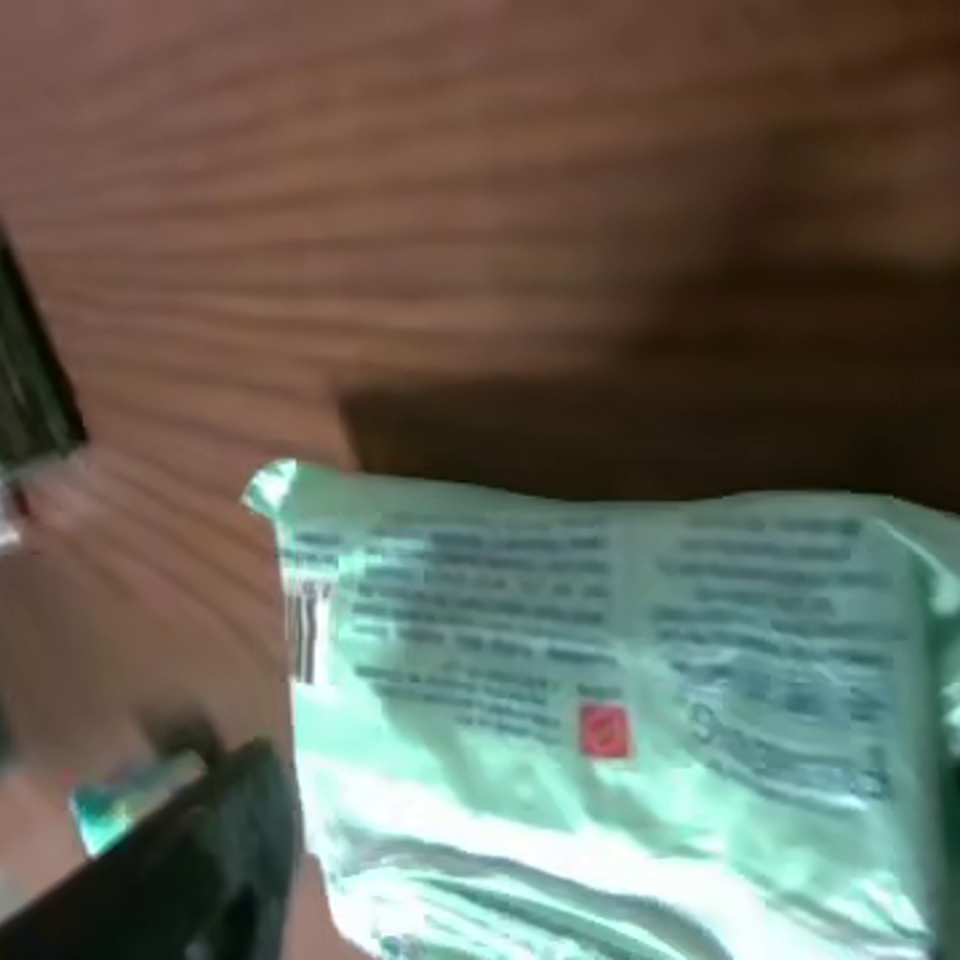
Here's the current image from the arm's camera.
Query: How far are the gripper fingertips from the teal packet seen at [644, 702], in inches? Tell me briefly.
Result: 0.5 inches, roughly.
